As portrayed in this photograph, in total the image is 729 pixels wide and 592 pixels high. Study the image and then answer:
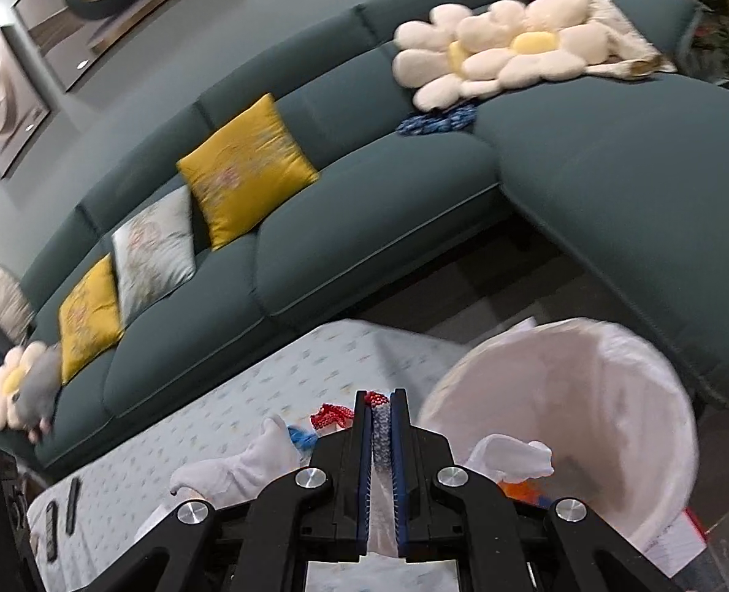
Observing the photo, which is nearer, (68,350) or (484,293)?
(484,293)

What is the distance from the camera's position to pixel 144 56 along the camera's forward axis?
115.3 centimetres

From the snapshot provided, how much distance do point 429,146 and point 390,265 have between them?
0.345m

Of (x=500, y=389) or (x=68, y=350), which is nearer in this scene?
(x=500, y=389)

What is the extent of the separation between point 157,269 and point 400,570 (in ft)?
3.940

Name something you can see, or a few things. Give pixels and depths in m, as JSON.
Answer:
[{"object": "white-lined trash bin", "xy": [563, 382], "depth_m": 0.393}, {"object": "dark green corner sofa", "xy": [655, 193], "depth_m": 0.474}]

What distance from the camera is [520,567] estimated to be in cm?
4.8

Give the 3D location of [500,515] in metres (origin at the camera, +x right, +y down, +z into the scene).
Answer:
(0.026, 0.043, 0.062)

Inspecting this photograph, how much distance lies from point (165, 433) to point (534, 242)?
1113 mm

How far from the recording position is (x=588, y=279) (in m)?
0.913

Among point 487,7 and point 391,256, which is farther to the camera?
point 487,7

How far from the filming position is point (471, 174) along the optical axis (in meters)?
0.870

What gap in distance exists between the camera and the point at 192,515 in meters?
0.062

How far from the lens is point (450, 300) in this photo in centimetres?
112.3

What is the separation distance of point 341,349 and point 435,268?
78.7cm

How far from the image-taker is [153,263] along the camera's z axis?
116.5 cm

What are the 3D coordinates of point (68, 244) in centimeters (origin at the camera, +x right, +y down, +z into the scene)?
(-139.2, -25.8, 138.1)

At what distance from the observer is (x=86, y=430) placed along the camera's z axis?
3.432 ft
